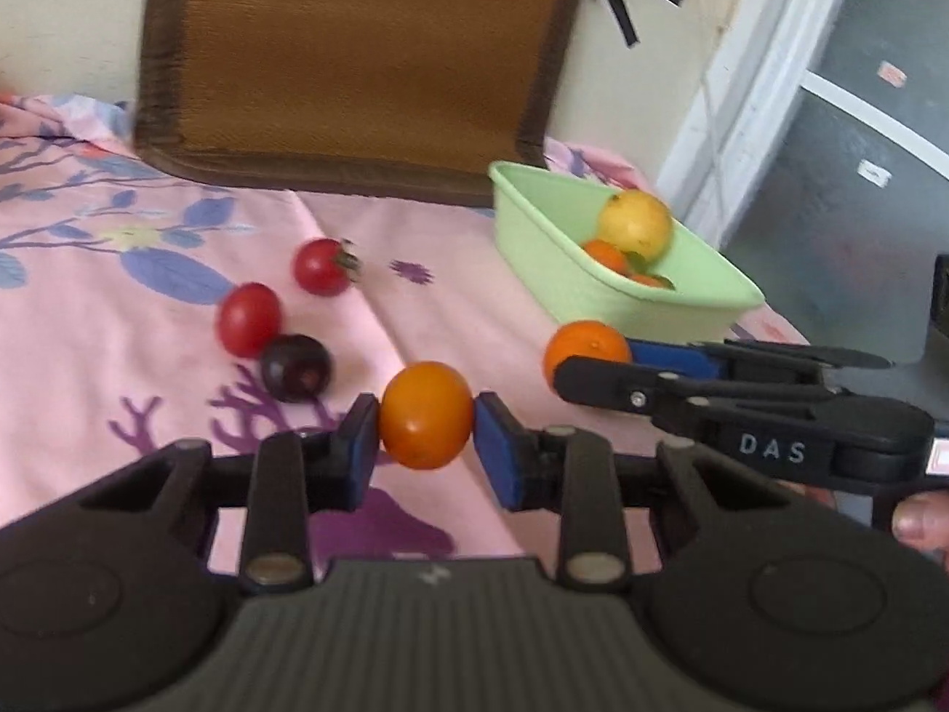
Question: Which half of the picture (right or left) would you mask so that the dark plum stays visible?
Answer: right

Question: Would nudging the camera leftward bring the dark plum closer to the middle of the view?
Answer: yes

